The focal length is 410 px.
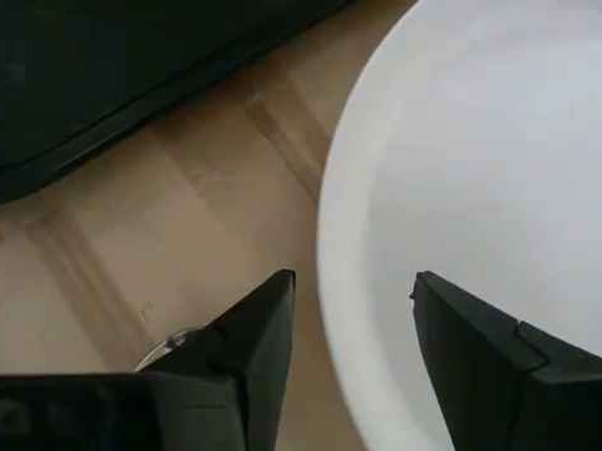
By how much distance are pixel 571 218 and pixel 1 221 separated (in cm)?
22.7

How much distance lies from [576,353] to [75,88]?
0.629 ft

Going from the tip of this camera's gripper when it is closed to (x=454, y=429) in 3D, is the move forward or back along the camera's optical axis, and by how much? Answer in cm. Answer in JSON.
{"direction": "back", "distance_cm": 2.6}

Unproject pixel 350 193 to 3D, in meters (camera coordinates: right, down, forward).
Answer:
(0.020, -0.013, 0.162)

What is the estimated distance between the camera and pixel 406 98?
169mm

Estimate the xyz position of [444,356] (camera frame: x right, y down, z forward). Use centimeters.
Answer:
(3.1, 2.8, 8.5)

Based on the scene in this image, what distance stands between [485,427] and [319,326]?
8.9 centimetres

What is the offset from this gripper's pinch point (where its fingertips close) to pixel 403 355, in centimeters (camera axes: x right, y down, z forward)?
(2.2, 3.0, 4.3)

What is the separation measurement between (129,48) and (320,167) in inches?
3.76

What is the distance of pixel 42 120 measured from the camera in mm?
170

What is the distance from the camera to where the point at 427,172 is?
0.163m

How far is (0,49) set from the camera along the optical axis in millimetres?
176

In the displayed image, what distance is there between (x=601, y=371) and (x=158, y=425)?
0.201 feet

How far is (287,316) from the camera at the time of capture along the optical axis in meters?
0.090

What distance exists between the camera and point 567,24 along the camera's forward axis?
0.566ft

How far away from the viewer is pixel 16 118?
171 mm

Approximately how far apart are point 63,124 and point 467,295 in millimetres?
165

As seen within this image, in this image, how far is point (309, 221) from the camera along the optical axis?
162 millimetres

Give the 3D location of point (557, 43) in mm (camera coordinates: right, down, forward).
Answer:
(113, -80, 171)

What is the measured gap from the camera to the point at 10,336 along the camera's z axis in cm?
15.7

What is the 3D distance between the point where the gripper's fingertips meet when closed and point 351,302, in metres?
0.048

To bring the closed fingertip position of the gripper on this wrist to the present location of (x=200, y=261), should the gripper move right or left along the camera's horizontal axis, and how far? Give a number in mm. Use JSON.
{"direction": "left", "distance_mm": 56}
